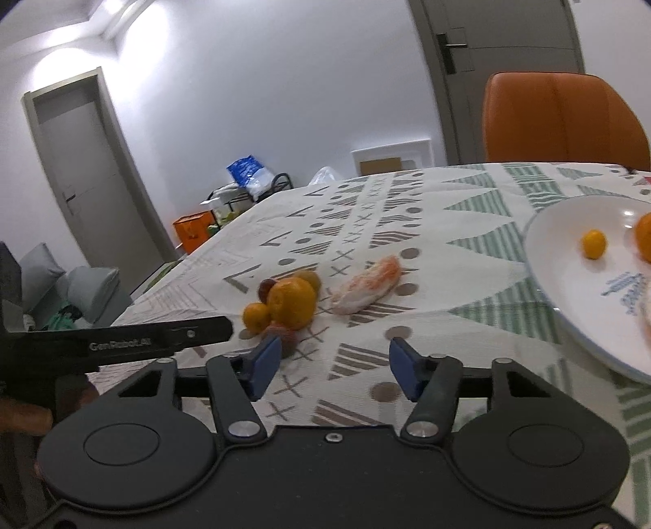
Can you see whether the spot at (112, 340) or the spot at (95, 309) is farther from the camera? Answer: spot at (95, 309)
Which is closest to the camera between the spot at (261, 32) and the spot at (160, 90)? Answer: spot at (261, 32)
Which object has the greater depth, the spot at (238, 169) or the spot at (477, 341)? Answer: spot at (238, 169)
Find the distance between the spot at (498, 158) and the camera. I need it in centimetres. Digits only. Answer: 53.6
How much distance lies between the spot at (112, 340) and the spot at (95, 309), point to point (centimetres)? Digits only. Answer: 155.2
